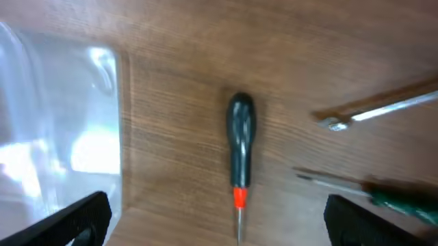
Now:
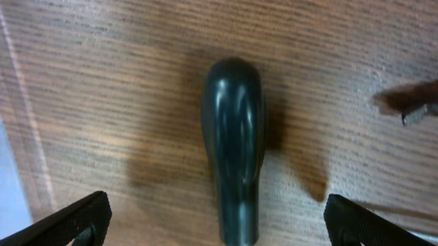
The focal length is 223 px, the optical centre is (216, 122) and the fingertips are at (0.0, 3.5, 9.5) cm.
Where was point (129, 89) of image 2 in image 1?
[188, 102]
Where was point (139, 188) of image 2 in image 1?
[185, 157]
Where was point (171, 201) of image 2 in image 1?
[202, 165]
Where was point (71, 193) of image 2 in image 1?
[144, 159]
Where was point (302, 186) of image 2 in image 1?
[274, 158]
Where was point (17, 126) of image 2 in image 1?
[123, 119]
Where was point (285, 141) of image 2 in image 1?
[264, 133]
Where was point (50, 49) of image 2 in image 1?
[151, 82]
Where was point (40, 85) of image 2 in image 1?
[141, 99]
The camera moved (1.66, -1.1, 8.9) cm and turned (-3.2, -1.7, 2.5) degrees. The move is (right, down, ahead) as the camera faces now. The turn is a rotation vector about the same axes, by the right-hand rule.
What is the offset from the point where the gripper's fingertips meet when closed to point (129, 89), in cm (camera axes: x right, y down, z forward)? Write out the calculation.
Match in image 1: (188, 102)
Lens distortion: small
Without the rotation = (188, 102) rotated by (3.2, 1.7, -2.5) degrees = (193, 91)
Disparity in x = 193 - 129 = 64 px
Pixels from centre = 193 - 216 = -23 px
Depth = (focal length * move right - pixels from centre * move ahead) / disparity = (223 * 1.66 - (-23) * 8.9) / 64 = (370.18 - (-204.7)) / 64 = 574.88 / 64 = 9.0 cm
Right of the camera = (x - centre x) * depth / focal length = (129 - 216) * 9.0 / 223 = -3.5 cm
Down from the camera = (y - centre y) * depth / focal length = (89 - 122) * 9.0 / 223 = -1.3 cm
From the fingertips = (right, down, depth) - fingertips = (-3.5, -1.3, 9.0) - (0.0, 3.5, 9.5) = (-3.5, -4.8, -0.5) cm
Between the fingers? no
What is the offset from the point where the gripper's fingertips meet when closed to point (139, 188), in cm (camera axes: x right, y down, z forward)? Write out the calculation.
Match in image 1: (185, 157)
Lens distortion: small
Without the rotation = (185, 157) rotated by (3.2, 1.7, -2.5) degrees = (193, 145)
Disparity in x = 193 - 139 = 54 px
Pixels from centre = 193 - 216 = -23 px
Depth = (focal length * move right - pixels from centre * move ahead) / disparity = (223 * 1.66 - (-23) * 8.9) / 54 = (370.18 - (-204.7)) / 54 = 574.88 / 54 = 10.6 cm
Right of the camera = (x - centre x) * depth / focal length = (139 - 216) * 10.6 / 223 = -3.7 cm
Down from the camera = (y - centre y) * depth / focal length = (188 - 122) * 10.6 / 223 = 3.1 cm
From the fingertips = (right, down, depth) - fingertips = (-3.7, 3.1, 10.6) - (0.0, 3.5, 9.5) = (-3.7, -0.4, 1.1) cm
Between the fingers? maybe
